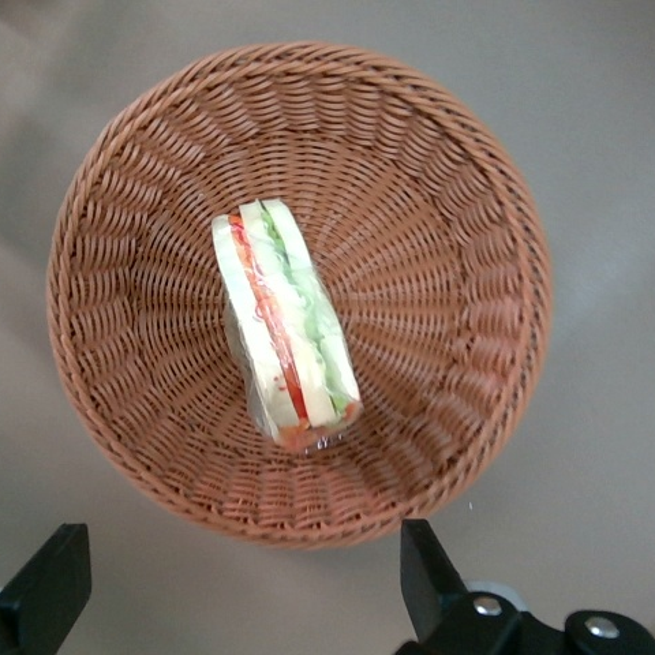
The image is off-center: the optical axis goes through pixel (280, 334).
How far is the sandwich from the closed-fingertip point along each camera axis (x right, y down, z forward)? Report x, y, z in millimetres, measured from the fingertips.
15, -57, 102
